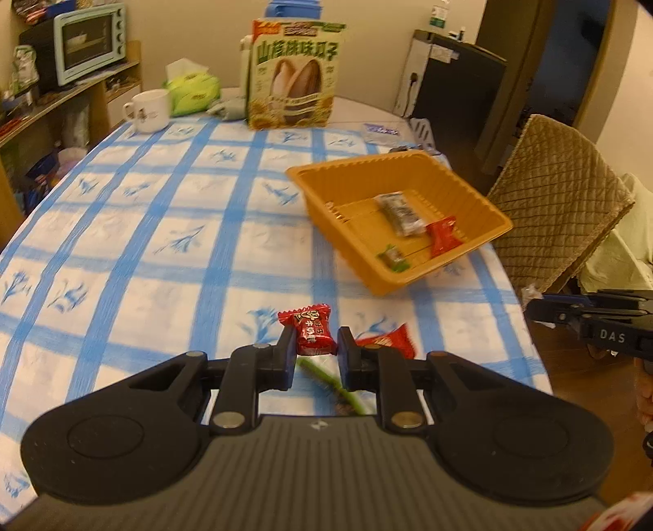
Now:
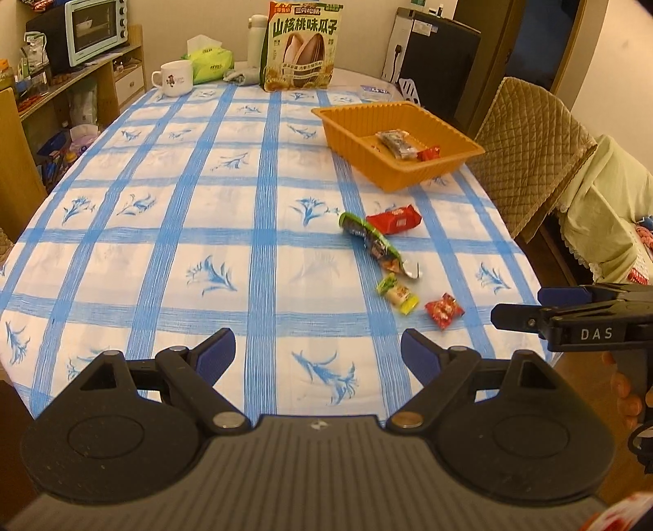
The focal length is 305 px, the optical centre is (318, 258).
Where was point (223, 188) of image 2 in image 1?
[162, 285]
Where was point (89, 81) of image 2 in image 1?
[80, 101]
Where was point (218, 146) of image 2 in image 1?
[172, 213]
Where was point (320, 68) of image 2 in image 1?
[317, 102]
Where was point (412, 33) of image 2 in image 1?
[430, 59]
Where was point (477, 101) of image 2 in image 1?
[495, 133]
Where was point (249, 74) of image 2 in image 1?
[235, 107]
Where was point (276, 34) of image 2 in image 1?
[261, 60]
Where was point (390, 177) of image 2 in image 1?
[381, 281]
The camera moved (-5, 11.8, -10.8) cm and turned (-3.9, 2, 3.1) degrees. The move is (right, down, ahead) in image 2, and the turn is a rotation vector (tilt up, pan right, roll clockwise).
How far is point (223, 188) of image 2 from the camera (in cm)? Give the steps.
Same point in image 1: (162, 285)
Lens distortion: too large to triangulate
Depth ≈ 41.3 cm
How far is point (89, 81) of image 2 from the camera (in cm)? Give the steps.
Same point in image 1: (80, 101)
Lens distortion: too large to triangulate
Depth ≈ 87.7 cm
